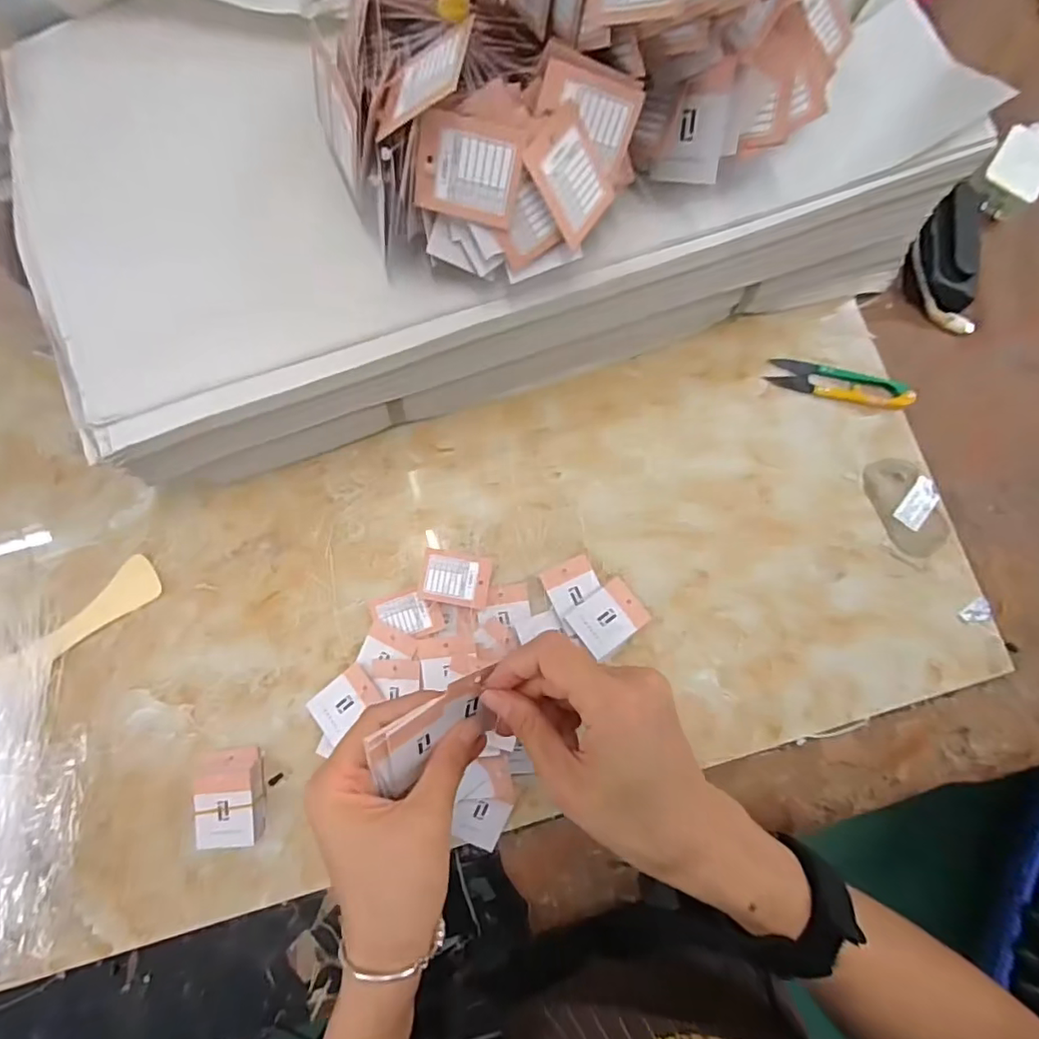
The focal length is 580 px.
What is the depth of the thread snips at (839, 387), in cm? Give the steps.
Edges: (767, 365), (915, 398)
True size: about 11.4 cm
Size in the image = sqrt((915 - 767)^2 + (398 - 365)^2) = 152 px
Distance = focal length * true size / size in the image = 580 * 11.4 / 152 = 43.5 cm
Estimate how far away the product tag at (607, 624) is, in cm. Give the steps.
Edges: (580, 643), (635, 596)
True size: about 5.1 cm
Size in the image = sqrt((635 - 580)^2 + (643 - 596)^2) = 72 px
Distance = focal length * true size / size in the image = 580 * 5.1 / 72 = 41.1 cm
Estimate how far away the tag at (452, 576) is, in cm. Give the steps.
Edges: (423, 573), (490, 585)
True size: about 4.8 cm
Size in the image = sqrt((490 - 423)^2 + (585 - 573)^2) = 68 px
Distance = focal length * true size / size in the image = 580 * 4.8 / 68 = 40.9 cm
